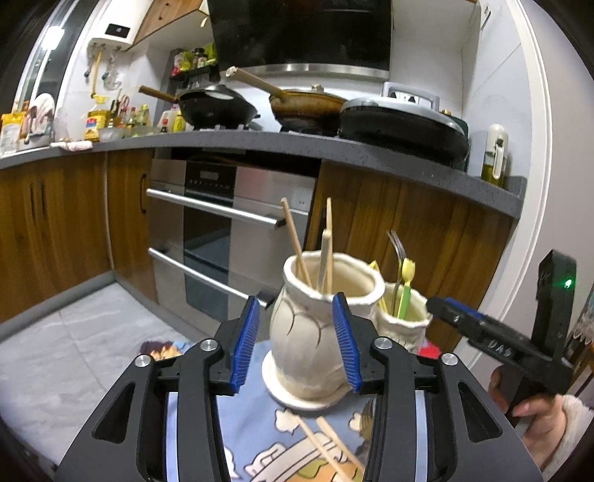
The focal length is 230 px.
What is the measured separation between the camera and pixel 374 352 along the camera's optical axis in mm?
75

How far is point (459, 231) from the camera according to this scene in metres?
0.373

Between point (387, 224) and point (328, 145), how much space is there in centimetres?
19.1

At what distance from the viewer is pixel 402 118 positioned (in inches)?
12.40

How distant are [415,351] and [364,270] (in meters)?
0.105

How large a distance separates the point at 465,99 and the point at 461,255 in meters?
0.772

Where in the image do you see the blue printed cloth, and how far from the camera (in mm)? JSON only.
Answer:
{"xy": [260, 426], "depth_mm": 171}

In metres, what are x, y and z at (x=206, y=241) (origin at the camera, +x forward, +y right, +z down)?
(0.618, -0.258, -0.011)

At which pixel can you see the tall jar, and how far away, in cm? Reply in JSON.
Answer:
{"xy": [316, 334], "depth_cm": 15.7}

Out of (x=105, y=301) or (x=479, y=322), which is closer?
(x=479, y=322)

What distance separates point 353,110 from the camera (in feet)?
1.199

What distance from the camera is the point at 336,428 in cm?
18.0

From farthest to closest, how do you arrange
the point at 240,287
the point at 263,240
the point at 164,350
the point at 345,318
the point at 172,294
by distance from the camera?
1. the point at 172,294
2. the point at 240,287
3. the point at 263,240
4. the point at 164,350
5. the point at 345,318

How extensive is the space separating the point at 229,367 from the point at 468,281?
1.649ft

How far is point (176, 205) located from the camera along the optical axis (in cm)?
63.2

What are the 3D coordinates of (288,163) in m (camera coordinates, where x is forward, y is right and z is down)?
(0.513, -0.021, -0.191)

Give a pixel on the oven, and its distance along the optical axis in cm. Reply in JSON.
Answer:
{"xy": [230, 230], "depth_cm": 57.5}

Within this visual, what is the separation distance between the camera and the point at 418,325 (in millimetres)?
184

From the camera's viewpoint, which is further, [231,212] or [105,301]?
[105,301]

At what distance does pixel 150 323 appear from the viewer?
0.855 metres
